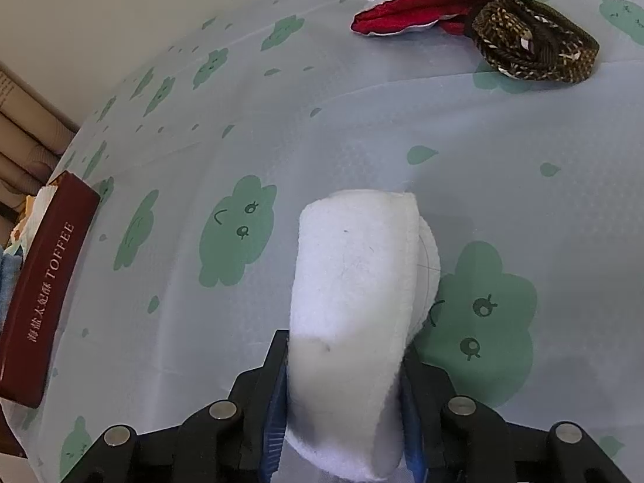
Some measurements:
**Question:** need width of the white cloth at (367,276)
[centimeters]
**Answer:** roughly 3.5 cm

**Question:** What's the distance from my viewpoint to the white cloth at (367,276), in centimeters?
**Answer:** 10.2 cm or so.

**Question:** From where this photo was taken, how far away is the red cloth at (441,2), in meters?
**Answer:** It's about 0.175 m away.

